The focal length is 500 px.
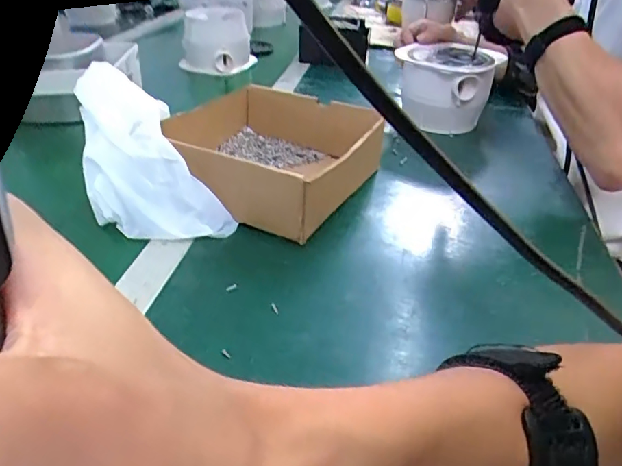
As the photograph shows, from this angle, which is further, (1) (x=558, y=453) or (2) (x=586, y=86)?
(2) (x=586, y=86)

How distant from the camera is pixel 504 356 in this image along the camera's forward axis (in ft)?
0.676

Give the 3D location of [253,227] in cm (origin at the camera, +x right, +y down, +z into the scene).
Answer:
(-5.7, -0.6, 49.1)

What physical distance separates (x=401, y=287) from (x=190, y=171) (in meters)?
0.224

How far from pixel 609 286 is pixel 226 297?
339 millimetres

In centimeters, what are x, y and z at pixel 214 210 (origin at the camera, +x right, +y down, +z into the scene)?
(-9.3, -2.1, 47.7)

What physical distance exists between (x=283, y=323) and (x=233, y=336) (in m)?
0.040

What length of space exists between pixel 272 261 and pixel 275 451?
1.140 feet

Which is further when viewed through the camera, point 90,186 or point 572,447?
point 90,186

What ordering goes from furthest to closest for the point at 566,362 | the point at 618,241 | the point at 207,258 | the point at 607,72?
the point at 618,241, the point at 607,72, the point at 207,258, the point at 566,362

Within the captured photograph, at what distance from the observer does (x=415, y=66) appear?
68.4cm

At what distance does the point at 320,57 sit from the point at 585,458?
880mm

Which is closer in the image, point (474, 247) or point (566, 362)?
point (566, 362)

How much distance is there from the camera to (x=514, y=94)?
83.4 centimetres

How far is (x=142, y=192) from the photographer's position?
47.2cm

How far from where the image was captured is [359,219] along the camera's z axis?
523 mm

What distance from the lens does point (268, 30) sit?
4.309ft

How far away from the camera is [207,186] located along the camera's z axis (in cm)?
48.2

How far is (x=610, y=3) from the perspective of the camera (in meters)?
0.590

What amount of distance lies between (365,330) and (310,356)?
49mm

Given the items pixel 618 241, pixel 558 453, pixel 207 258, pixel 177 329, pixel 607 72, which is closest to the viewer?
pixel 558 453

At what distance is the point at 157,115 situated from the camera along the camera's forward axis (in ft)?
1.575

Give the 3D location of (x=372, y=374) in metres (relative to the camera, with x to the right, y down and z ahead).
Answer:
(0.043, 0.099, 0.346)
